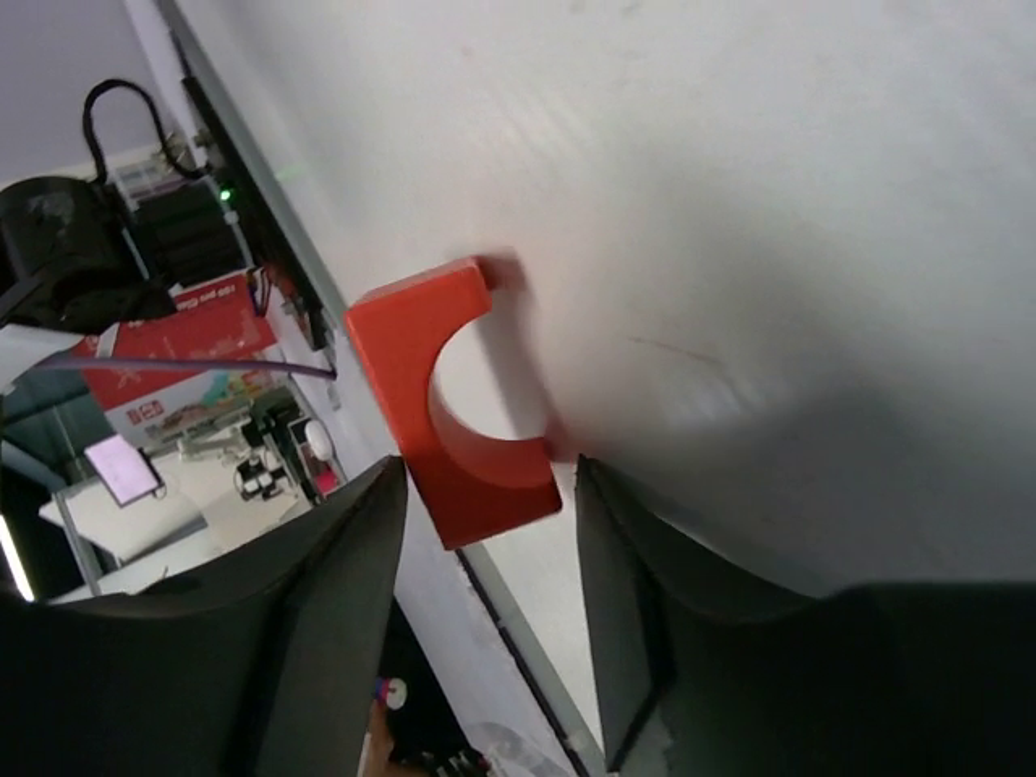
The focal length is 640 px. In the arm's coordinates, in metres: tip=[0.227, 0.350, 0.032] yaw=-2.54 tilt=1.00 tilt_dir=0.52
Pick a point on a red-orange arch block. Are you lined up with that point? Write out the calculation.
Red-orange arch block: at (483, 486)
Spot straight below the gripper: (491, 468)
Offset right in the picture ≈ 0.002 m
Offset up in the picture ≈ -0.002 m
Picture right, in the arm's axes = (cos(yaw), sin(yaw)) = (cos(-2.54), sin(-2.54)) = (-0.824, -0.566)
Picture up, in the arm's axes = (-sin(yaw), cos(yaw)) = (0.566, -0.824)
Move = offset right * picture right + offset up * picture up = 0.002 * (-0.824, -0.566) + (-0.002) * (0.566, -0.824) = (-0.003, 0.001) m
Target = tip + move = (0.227, 0.350) + (-0.003, 0.001) = (0.224, 0.351) m
Length of the move = sqrt((-0.003)^2 + 0.001^2) = 0.003 m
Lined up (within 0.02 m)? 0.003 < 0.02, so yes
